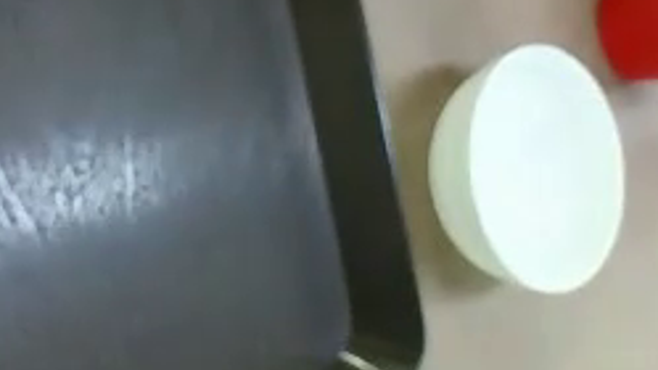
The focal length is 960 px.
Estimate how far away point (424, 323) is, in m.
0.394
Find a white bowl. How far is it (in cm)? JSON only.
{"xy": [524, 157], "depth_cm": 42.6}
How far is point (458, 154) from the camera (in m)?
0.409
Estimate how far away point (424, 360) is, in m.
0.422
